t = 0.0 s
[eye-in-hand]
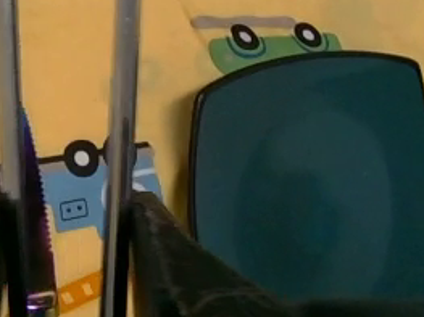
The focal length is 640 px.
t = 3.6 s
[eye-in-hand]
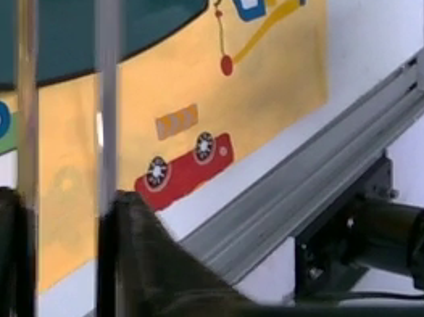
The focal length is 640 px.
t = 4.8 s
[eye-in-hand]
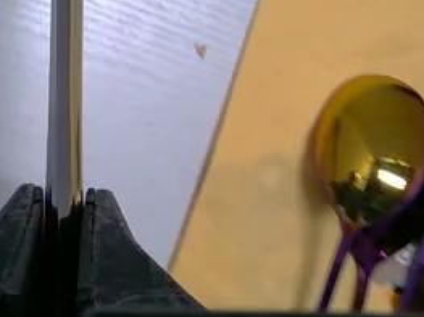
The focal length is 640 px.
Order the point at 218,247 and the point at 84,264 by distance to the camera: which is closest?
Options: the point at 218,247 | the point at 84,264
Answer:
the point at 84,264
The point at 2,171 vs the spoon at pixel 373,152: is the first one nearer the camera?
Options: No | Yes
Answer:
Yes
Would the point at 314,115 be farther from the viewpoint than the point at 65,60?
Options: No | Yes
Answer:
Yes
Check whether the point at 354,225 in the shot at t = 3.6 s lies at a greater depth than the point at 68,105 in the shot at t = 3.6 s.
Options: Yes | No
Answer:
Yes
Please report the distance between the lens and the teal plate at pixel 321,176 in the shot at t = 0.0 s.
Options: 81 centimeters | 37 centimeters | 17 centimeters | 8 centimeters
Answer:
37 centimeters
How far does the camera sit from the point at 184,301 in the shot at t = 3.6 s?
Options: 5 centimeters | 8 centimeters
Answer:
8 centimeters
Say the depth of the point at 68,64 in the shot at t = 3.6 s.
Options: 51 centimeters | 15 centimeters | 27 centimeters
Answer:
27 centimeters
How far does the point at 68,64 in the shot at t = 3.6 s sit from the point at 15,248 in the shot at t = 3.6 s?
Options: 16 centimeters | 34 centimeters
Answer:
16 centimeters
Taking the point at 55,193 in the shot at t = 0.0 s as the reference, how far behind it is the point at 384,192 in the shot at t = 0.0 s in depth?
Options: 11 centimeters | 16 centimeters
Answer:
11 centimeters
